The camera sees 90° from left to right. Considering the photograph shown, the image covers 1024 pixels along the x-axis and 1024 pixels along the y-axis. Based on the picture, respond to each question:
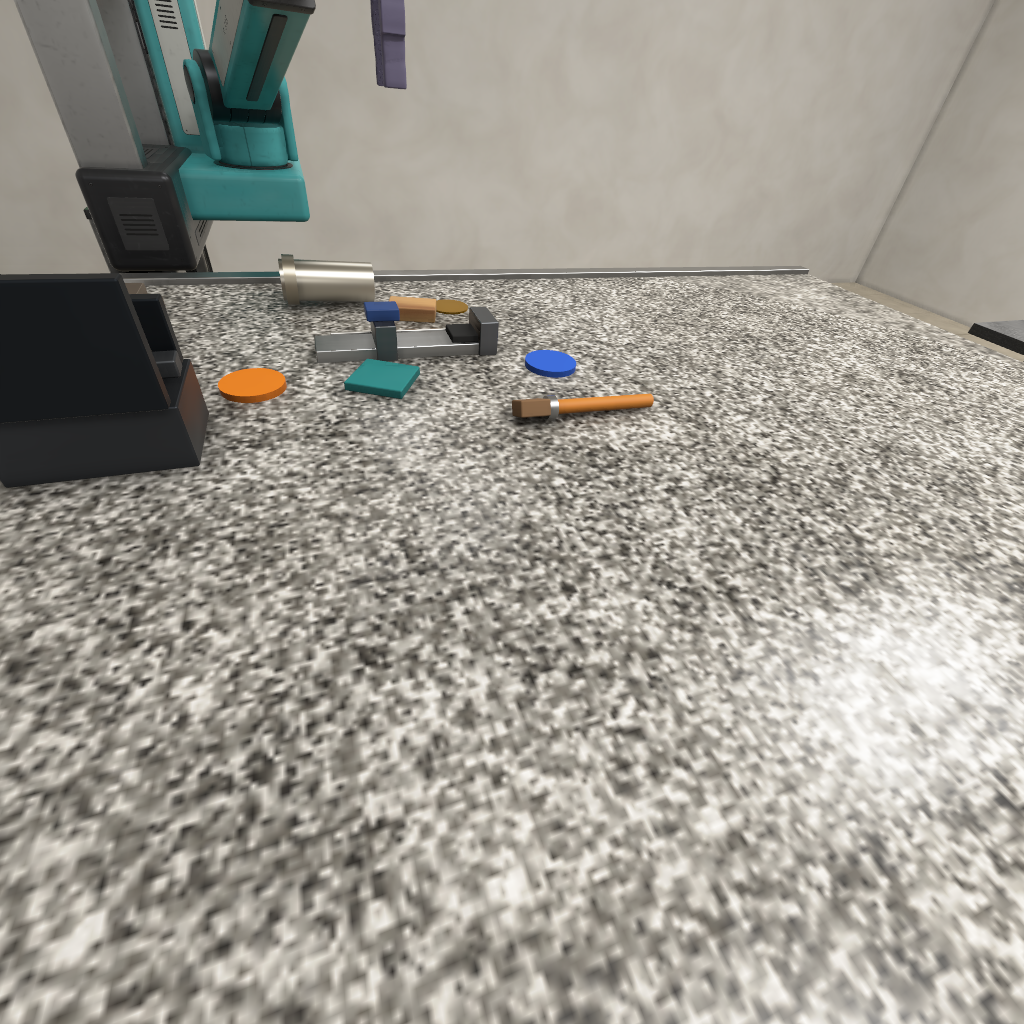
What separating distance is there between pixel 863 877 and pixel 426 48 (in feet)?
12.267

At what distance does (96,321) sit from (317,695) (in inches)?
11.95

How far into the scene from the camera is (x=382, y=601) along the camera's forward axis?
0.354m

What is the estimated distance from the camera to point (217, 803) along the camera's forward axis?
0.251 metres

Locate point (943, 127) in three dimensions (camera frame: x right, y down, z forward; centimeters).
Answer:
(339.7, -302.7, 398.1)

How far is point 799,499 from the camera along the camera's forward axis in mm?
488

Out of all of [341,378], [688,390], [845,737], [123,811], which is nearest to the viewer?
[123,811]

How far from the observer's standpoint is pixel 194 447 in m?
0.442

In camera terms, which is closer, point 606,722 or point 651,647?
point 606,722

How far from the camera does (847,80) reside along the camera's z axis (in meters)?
3.602

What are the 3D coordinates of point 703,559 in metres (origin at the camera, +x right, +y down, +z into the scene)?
(0.156, 0.039, 0.413)

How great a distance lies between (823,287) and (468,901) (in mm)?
1295

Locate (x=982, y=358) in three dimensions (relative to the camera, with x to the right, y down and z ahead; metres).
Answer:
(0.778, -0.254, 0.836)

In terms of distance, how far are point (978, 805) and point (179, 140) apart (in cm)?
169.1

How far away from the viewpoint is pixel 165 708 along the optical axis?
0.284 m

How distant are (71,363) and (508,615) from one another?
1.189 ft

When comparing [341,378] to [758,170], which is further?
[758,170]

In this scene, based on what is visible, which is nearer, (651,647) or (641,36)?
(651,647)

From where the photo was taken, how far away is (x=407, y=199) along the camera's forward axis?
3.171 m

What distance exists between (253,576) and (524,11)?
3.720 m

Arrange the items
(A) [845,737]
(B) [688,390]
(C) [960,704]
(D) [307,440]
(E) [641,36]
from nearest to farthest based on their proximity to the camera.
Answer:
(A) [845,737] < (C) [960,704] < (D) [307,440] < (B) [688,390] < (E) [641,36]

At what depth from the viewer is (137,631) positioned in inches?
12.59

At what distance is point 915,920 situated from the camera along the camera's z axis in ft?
0.780
